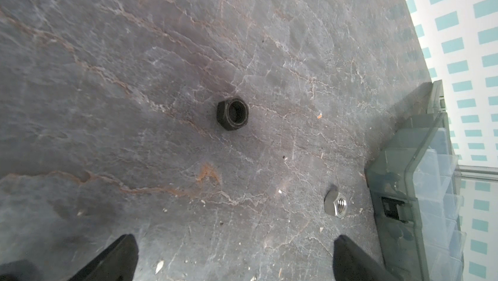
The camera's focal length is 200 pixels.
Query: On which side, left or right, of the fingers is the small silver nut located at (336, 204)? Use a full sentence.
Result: To grasp the small silver nut located at (336, 204), the jaws have to slide right.
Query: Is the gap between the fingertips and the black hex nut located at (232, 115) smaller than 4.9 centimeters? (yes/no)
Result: no
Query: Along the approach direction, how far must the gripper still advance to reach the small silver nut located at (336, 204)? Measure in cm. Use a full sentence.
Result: In the gripper's forward direction, the gap from the tips to the small silver nut located at (336, 204) measures 9.1 centimeters.
